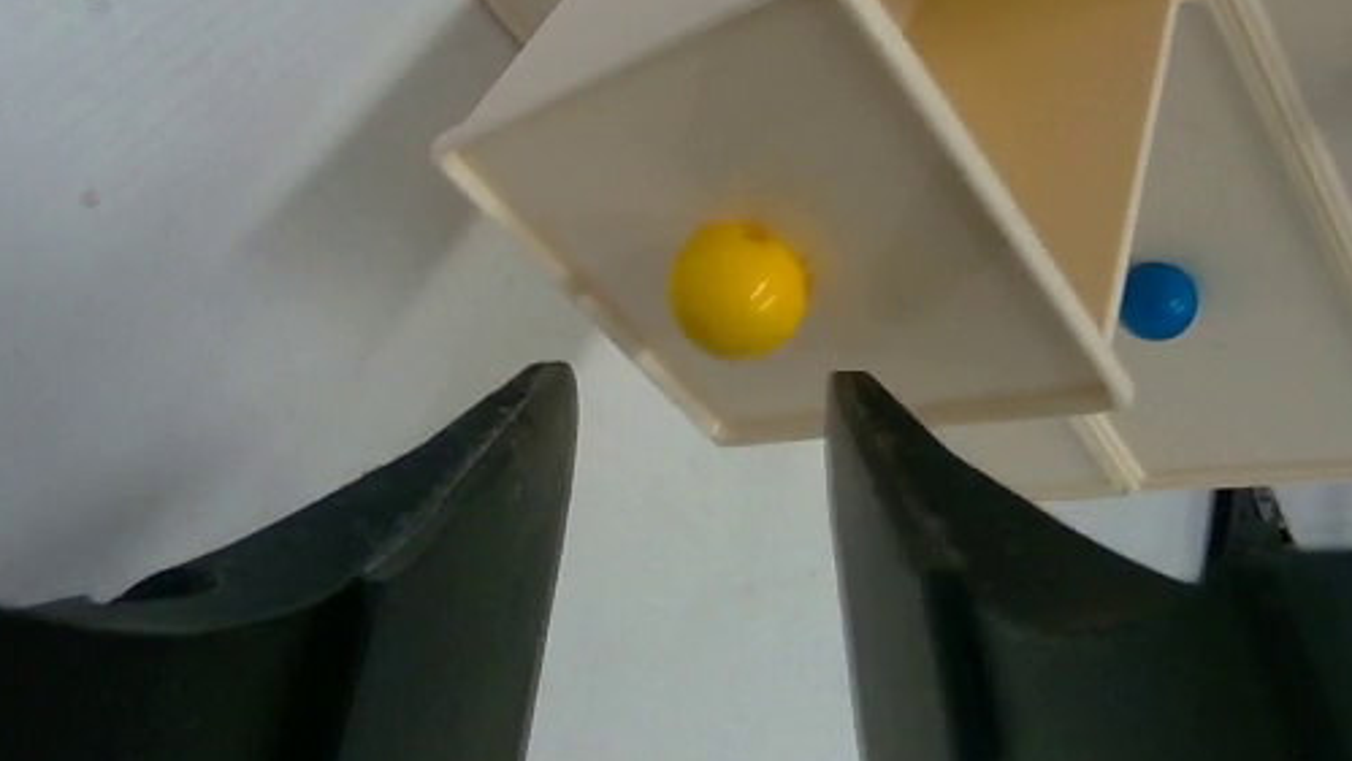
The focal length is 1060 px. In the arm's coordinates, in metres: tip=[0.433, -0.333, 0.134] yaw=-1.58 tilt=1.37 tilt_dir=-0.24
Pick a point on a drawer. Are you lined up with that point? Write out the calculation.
Drawer: at (868, 36)
Going straight down, the gripper lands at: (700, 389)
Offset right in the image ≈ -0.025 m (measured parallel to the ground, though from here the point appears right of the landing spot)
Offset up in the image ≈ 0.024 m
Image right, in the arm's axes = (cos(yaw), sin(yaw)) = (cos(-1.58), sin(-1.58)) = (-0.009, -1.000)
Image up, in the arm's axes = (-sin(yaw), cos(yaw)) = (1.000, -0.009)
Move = offset right × image right + offset up × image up = -0.025 × (-0.009, -1.000) + 0.024 × (1.000, -0.009) = (0.024, 0.025) m
Goal = tip + move = (0.433, -0.333) + (0.024, 0.025) = (0.457, -0.308) m
Length of the move = √(0.024² + 0.025²) = 0.035 m
Lined up (within 0.02 m)? 0.035 ≥ 0.02, so no
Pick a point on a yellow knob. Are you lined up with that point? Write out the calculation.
Yellow knob: at (741, 291)
Going straight down, the gripper lands at: (700, 389)
Offset right in the image ≈ -0.008 m (measured parallel to the ground, though from here the point appears right of the landing spot)
Offset up in the image ≈ 0.009 m
Image right, in the arm's axes = (cos(yaw), sin(yaw)) = (cos(-1.58), sin(-1.58)) = (-0.009, -1.000)
Image up, in the arm's axes = (-sin(yaw), cos(yaw)) = (1.000, -0.009)
Move = offset right × image right + offset up × image up = -0.008 × (-0.009, -1.000) + 0.009 × (1.000, -0.009) = (0.009, 0.008) m
Goal = tip + move = (0.433, -0.333) + (0.009, 0.008) = (0.442, -0.325) m
Length of the move = √(0.009² + 0.008²) = 0.012 m
Lined up (within 0.02 m)? 0.012 < 0.02, so yes
